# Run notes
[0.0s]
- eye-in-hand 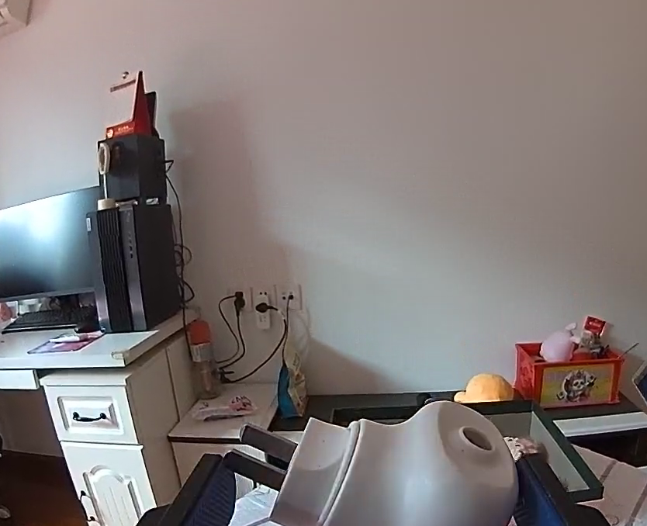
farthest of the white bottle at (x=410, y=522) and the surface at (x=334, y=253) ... the surface at (x=334, y=253)
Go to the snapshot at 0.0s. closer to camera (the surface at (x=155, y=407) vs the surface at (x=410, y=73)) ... the surface at (x=155, y=407)
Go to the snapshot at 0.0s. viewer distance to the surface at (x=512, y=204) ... 4.8 ft
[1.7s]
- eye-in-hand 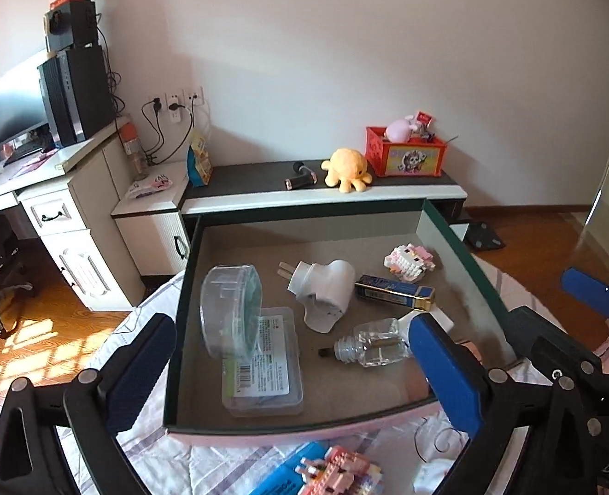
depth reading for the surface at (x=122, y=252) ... 3.2 ft
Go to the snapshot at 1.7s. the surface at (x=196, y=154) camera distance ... 3.3 ft
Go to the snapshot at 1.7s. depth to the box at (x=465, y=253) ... 0.8 ft
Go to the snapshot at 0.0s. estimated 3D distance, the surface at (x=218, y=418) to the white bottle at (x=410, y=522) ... 4.4 ft
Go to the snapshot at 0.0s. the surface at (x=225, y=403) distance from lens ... 4.7 ft
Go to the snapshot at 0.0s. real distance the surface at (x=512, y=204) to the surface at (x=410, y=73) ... 1.8 ft
